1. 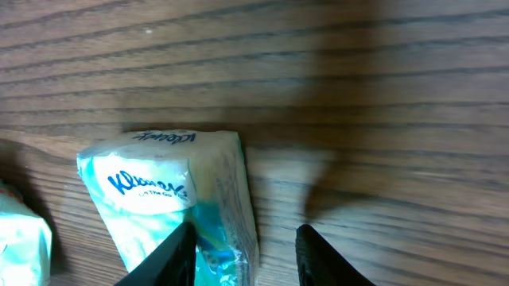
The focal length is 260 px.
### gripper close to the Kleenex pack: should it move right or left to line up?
Left.

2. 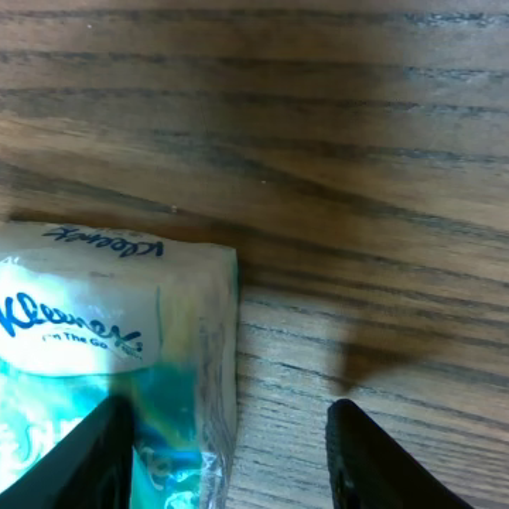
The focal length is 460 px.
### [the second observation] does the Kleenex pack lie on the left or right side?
Left.

